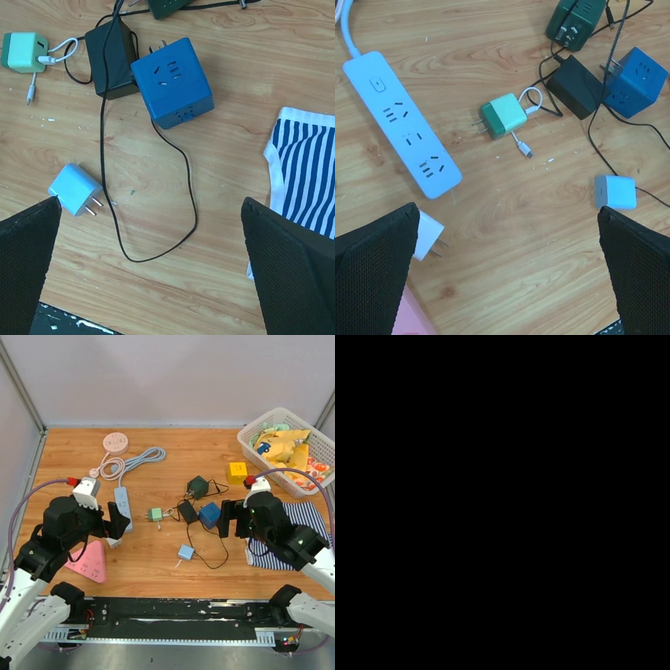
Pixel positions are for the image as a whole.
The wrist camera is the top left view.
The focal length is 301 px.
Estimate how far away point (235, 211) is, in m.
0.31
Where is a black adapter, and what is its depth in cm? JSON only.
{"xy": [111, 58], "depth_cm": 31.0}
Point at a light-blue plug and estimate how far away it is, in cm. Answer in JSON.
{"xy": [75, 190], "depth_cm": 31.7}
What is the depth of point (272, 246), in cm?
10.6
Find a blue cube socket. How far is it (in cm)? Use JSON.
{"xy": [173, 82], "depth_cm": 26.8}
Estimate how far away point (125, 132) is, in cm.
33.8
